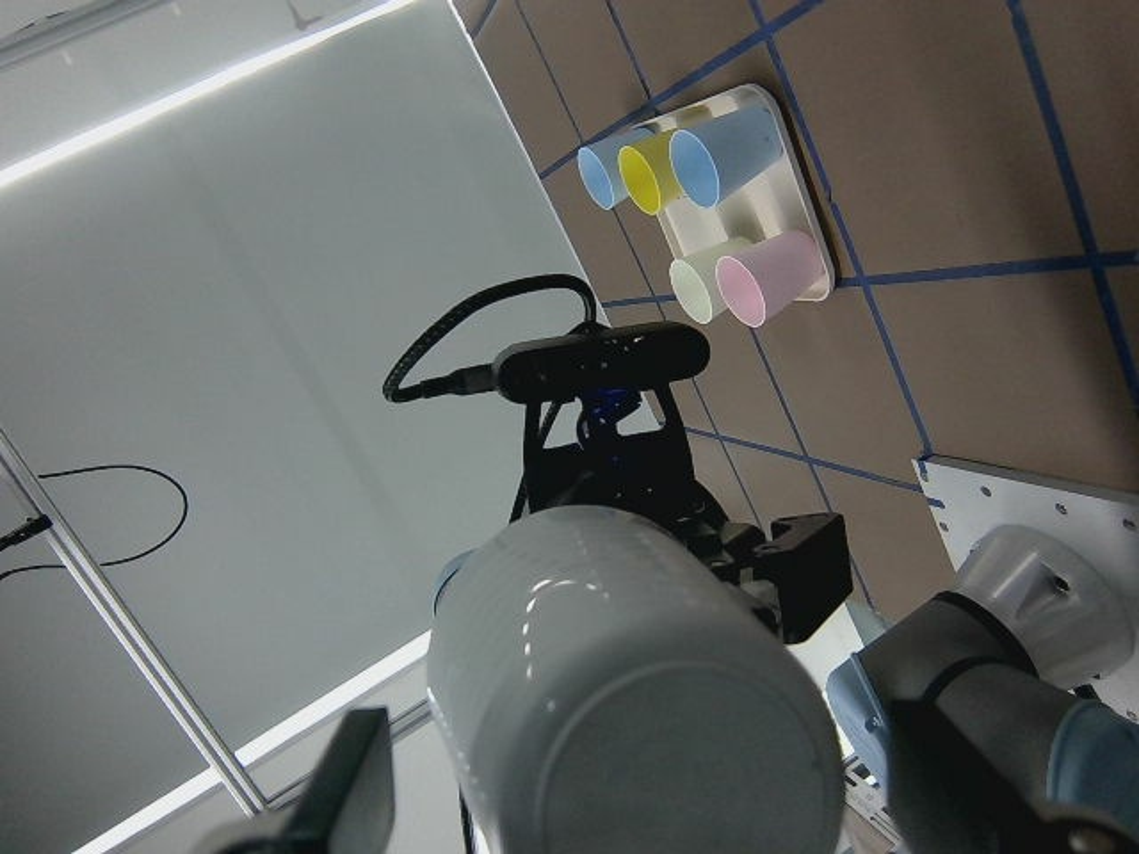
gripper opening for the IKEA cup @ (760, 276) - 2.6 in
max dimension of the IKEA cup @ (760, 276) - 4.1 in
